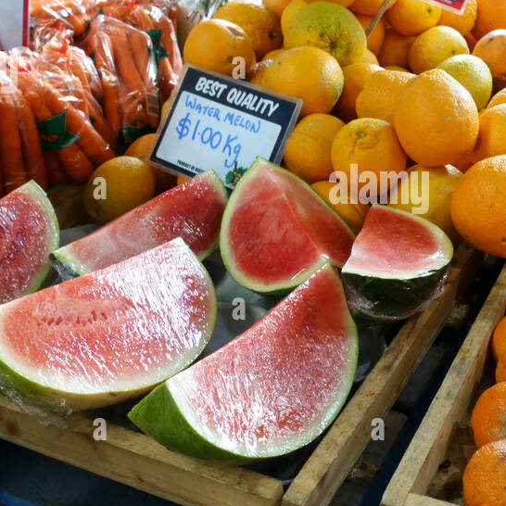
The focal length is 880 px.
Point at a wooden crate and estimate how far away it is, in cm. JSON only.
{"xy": [154, 459], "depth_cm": 86.1}
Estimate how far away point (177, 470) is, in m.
0.854
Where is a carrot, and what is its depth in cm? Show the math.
Pixel: (31, 142)
Opposite edges: (18, 94), (43, 187)
Apparent size = √((43 - 18)² + (187 - 94)²) = 96 px
Real size ≈ 13.7 cm
Distance from the camera = focal length · real size / apparent size = 880 · 13.7 / 96 = 125.6 cm
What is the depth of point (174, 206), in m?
1.161
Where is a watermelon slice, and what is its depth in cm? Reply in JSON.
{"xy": [97, 332], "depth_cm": 93.3}
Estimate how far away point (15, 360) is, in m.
0.869
